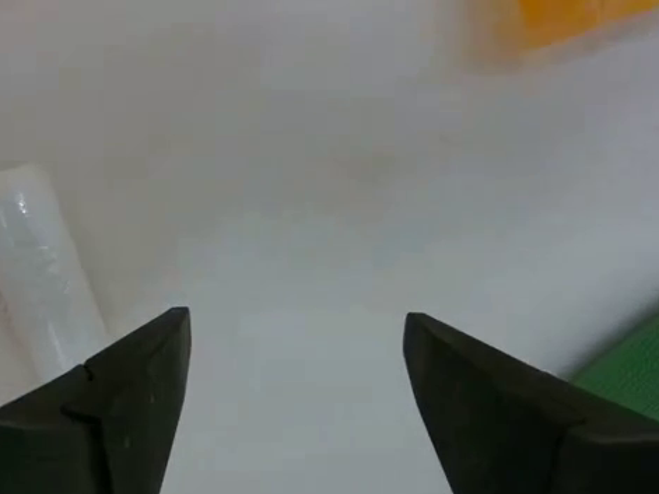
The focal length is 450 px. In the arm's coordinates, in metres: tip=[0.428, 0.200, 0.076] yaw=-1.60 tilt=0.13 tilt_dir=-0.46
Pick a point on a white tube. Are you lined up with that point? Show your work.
White tube: at (16, 221)
Going straight down, the gripper lands at: (283, 271)
Error right in the image ≈ -0.089 m
Error up in the image ≈ 0.020 m
Image right, in the arm's axes = (cos(yaw), sin(yaw)) = (cos(-1.60), sin(-1.60)) = (-0.029, -1.000)
Image up, in the arm's axes = (-sin(yaw), cos(yaw)) = (1.000, -0.029)
Move = error right · image right + error up · image up = -0.089 · (-0.029, -1.000) + 0.020 · (1.000, -0.029) = (0.023, 0.088) m
Target = tip + move = (0.428, 0.200) + (0.023, 0.088) = (0.451, 0.288) m
Length of the move = √(0.023² + 0.088²) = 0.091 m
Lined up (within 0.02 m)? 0.091 ≥ 0.02, so no
